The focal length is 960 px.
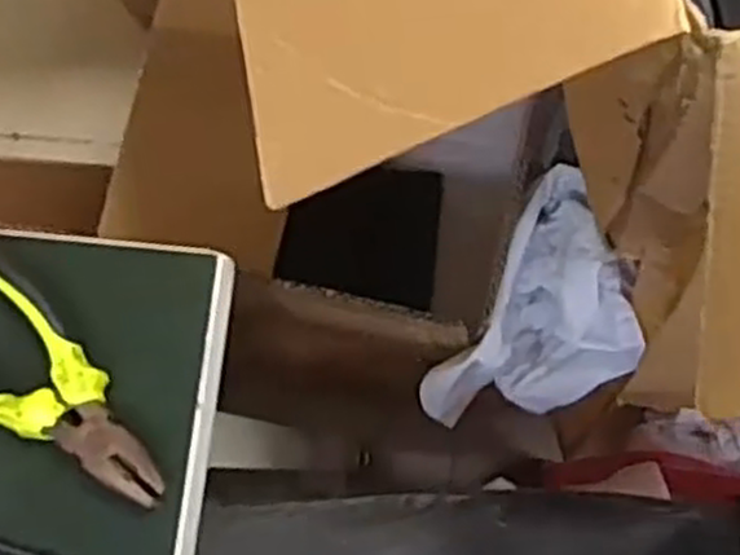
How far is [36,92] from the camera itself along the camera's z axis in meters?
1.467

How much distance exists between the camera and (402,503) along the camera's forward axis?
0.629m

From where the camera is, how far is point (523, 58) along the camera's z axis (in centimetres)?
34.5

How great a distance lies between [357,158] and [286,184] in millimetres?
39

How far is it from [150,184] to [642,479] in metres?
0.477

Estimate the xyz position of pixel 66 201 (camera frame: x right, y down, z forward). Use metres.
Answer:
(-0.455, -0.112, 1.502)

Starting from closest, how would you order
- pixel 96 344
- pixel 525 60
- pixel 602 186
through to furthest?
pixel 525 60
pixel 96 344
pixel 602 186

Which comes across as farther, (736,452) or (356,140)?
(736,452)

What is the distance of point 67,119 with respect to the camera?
144.2 cm

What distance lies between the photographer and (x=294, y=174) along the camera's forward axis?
1.366 feet

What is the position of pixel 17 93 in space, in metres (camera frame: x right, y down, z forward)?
(-0.511, -0.264, 1.467)

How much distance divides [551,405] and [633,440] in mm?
430

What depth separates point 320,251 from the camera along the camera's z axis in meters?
0.891

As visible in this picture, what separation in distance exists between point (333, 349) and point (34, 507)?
0.450m

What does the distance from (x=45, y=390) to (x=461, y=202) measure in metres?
0.545

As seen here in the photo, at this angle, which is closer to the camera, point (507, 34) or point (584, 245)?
point (507, 34)

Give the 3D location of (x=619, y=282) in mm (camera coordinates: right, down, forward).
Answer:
(172, 4, 656)

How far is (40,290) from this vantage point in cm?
46.0

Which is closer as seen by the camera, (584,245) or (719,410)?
(719,410)

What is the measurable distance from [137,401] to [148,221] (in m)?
0.414

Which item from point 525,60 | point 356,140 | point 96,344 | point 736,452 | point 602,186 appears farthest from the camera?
point 736,452

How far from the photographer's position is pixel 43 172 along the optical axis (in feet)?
4.846

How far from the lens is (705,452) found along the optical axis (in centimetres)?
105.2
